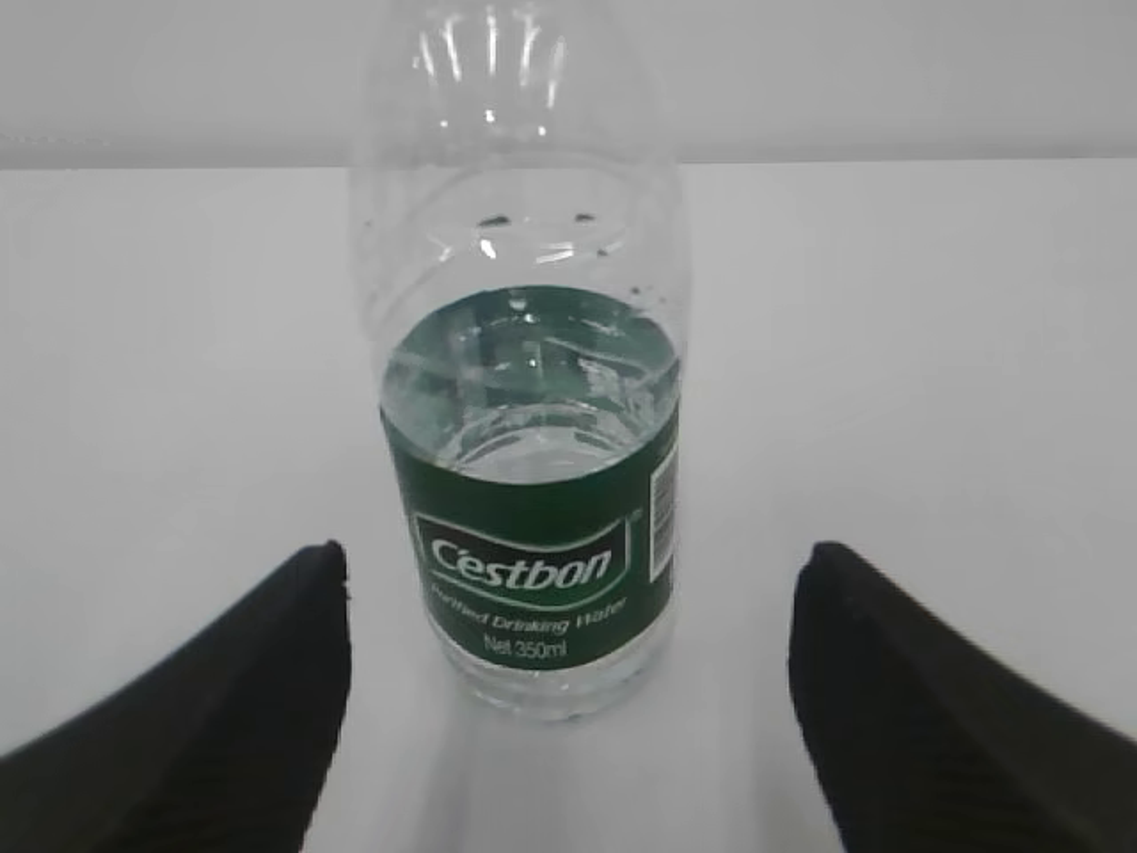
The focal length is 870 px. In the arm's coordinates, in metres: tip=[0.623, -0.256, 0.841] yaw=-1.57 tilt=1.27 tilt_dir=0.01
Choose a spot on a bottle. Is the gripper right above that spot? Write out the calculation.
Bottle: pixel (526, 534)
Going straight down, the gripper lands at: (579, 829)
Offset right in the picture ≈ -0.007 m
Offset up in the picture ≈ 0.025 m
Picture right, in the arm's axes = (cos(yaw), sin(yaw)) = (cos(-1.57), sin(-1.57)) = (0.001, -1.000)
Picture up, in the arm's axes = (-sin(yaw), cos(yaw)) = (1.000, 0.001)
Move = offset right × picture right + offset up × picture up = -0.007 × (0.001, -1.000) + 0.025 × (1.000, 0.001) = (0.025, 0.007) m
Goal = tip + move = (0.623, -0.256) + (0.025, 0.007) = (0.648, -0.249) m
Distance to move = √(0.025² + 0.007²) = 0.026 m
Lined up (within 0.02 m)? 0.026 ≥ 0.02, so no
